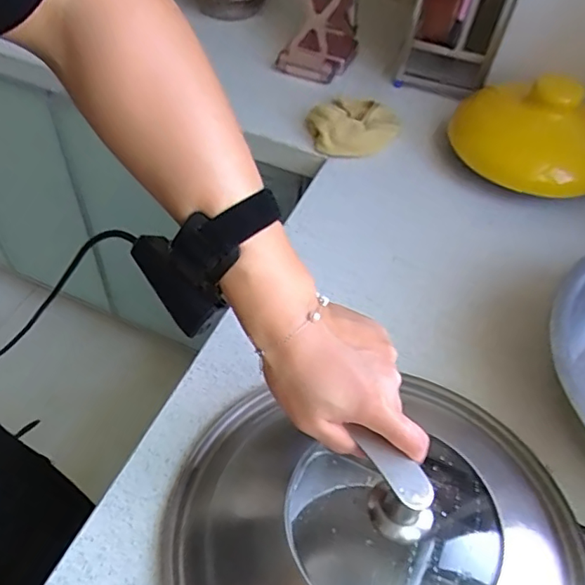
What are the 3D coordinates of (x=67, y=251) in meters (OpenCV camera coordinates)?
(-0.523, -0.090, 1.226)

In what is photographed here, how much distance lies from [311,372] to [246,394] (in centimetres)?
19.5

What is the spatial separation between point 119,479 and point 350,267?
1.138ft

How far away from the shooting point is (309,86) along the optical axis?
32.77 inches

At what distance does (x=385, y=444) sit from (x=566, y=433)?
0.249m

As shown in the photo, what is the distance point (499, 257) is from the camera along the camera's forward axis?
622 mm

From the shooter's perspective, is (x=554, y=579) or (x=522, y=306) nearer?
(x=554, y=579)

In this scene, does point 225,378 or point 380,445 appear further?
point 225,378

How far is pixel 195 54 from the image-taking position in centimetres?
29.3

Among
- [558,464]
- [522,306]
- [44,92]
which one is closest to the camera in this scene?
[558,464]

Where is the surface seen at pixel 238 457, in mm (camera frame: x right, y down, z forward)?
(-50, 152, 473)

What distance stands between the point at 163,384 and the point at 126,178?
584 millimetres

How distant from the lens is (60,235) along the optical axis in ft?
3.943

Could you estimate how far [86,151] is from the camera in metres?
1.014

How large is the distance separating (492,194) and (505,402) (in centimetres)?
28.2

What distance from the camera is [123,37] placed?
0.263m

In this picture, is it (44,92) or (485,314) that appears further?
(44,92)

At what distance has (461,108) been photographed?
79.5cm

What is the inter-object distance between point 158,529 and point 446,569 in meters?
0.236

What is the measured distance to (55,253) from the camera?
126.4 cm

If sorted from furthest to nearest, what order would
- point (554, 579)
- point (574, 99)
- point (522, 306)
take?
point (574, 99)
point (522, 306)
point (554, 579)

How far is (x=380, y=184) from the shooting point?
70.7 cm

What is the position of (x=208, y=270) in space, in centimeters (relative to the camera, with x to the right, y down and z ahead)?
(-5.0, -1.1, 31.6)
